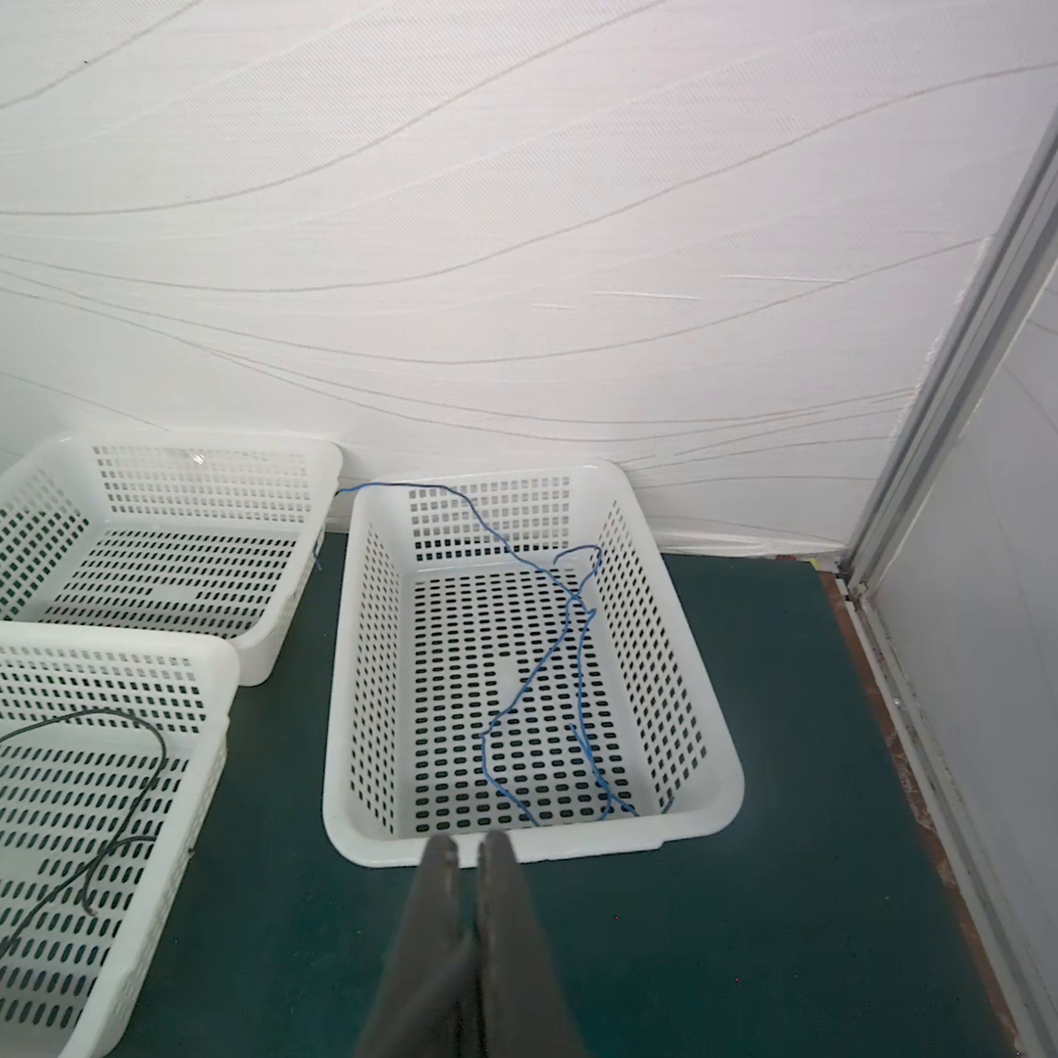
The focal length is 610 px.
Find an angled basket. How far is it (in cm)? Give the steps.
Pixel: (659, 655)
Edge pixels: (332, 680), (699, 654)
Size in the image = sqrt((699 - 332)^2 + (680 - 654)^2) = 368 px
True size: about 26.6 cm
Distance = focal length * true size / size in the image = 610 * 26.6 / 368 = 44.1 cm
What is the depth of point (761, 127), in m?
0.429
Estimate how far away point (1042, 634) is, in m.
0.434
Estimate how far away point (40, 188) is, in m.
0.512
